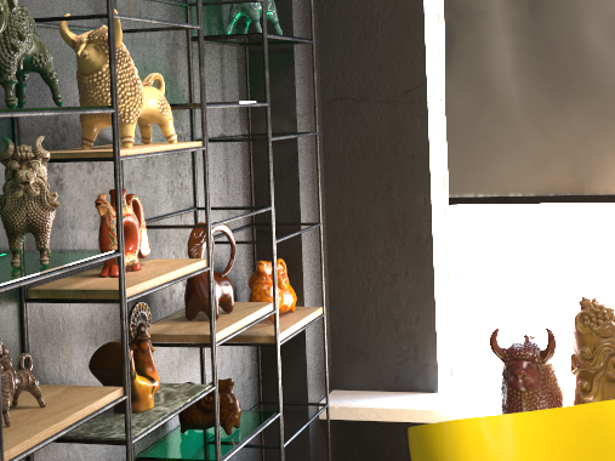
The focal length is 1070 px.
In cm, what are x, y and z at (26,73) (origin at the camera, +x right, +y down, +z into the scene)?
(-62, -35, 242)

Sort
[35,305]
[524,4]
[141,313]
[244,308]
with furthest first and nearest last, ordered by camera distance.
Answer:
[524,4]
[244,308]
[141,313]
[35,305]

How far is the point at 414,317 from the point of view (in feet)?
14.0

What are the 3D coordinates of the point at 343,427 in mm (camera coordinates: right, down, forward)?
(151, 786, 4420)

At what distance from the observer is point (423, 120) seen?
4.15 meters

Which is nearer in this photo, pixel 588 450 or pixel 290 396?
pixel 588 450

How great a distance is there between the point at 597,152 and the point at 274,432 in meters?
1.61

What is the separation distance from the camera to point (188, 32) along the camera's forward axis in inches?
139

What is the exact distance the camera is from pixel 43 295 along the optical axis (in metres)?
2.68

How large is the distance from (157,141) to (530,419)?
4.55 feet

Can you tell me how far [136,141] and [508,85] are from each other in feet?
5.01

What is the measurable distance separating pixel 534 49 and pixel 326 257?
1.17 m

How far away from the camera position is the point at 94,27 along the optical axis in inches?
117

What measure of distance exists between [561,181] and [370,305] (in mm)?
906

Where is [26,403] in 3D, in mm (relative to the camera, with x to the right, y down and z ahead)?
(-626, 381, 2523)

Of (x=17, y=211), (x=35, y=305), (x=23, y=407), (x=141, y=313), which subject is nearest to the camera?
(x=17, y=211)

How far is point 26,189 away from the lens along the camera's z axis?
2.29m

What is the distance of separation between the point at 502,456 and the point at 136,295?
40.6 inches

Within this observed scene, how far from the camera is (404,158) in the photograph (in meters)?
4.20

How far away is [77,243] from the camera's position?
9.56ft

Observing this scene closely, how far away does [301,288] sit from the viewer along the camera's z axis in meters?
4.08

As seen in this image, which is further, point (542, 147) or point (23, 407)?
point (542, 147)

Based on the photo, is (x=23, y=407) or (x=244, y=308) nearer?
(x=23, y=407)
